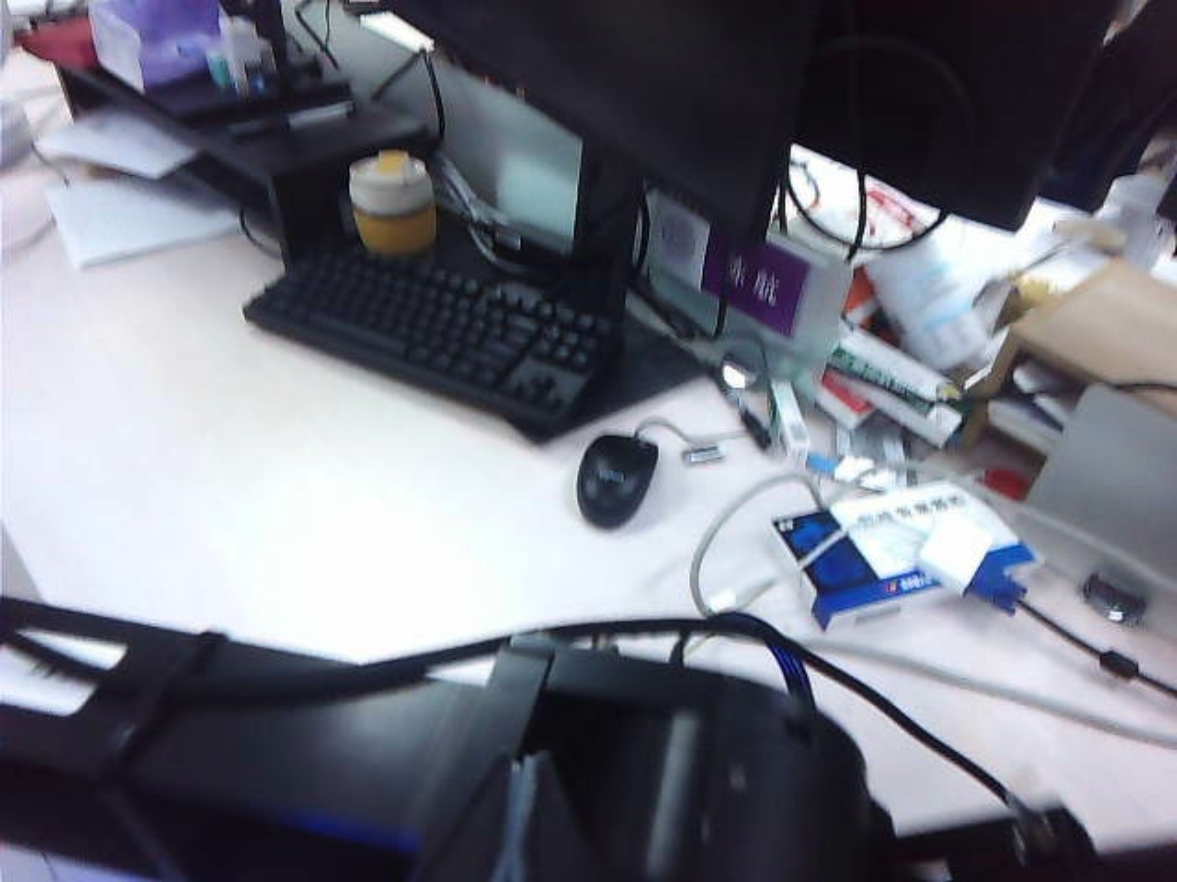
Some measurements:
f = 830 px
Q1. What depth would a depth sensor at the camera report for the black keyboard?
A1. 78.5 centimetres

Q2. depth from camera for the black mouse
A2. 68.7 centimetres

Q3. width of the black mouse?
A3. 5.8 centimetres

